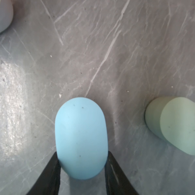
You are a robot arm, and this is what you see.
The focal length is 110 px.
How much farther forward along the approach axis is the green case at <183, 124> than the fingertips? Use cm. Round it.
Roughly 1 cm.
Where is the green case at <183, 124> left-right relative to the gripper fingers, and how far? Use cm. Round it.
That's 9 cm to the right.
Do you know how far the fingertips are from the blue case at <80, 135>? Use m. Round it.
Approximately 0.03 m.
